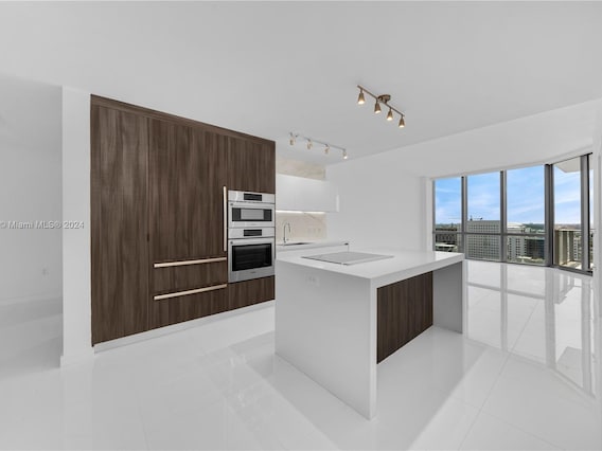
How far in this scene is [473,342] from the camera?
8.32 ft

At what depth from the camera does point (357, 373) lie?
162 centimetres

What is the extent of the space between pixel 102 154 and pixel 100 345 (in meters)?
1.70

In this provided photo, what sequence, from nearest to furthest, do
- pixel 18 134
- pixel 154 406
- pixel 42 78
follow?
1. pixel 154 406
2. pixel 42 78
3. pixel 18 134

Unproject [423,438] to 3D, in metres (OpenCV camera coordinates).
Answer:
(0.60, 1.06, 1.40)

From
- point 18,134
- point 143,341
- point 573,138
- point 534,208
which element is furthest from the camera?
point 534,208

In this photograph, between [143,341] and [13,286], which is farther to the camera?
[13,286]

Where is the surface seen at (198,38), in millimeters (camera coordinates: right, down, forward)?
(-656, -1193, 1727)

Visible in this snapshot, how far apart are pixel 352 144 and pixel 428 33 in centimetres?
247

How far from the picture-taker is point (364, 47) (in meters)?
1.86

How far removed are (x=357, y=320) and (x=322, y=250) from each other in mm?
2836

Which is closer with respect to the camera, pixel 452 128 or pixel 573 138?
pixel 452 128

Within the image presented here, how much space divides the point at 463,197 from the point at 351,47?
716 cm

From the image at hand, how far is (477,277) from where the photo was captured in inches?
212

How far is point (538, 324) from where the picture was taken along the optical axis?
2948 millimetres

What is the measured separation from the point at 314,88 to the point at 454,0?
1147 mm

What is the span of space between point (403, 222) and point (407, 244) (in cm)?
47

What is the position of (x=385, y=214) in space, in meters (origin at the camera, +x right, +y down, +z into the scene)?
(1.78, -0.24, 6.00)

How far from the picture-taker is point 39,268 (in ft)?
13.4

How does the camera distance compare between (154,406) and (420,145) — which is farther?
(420,145)

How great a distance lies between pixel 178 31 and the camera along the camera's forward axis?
1.65 meters

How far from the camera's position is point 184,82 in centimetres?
223

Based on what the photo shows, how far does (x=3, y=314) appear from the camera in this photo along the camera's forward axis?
10.7ft
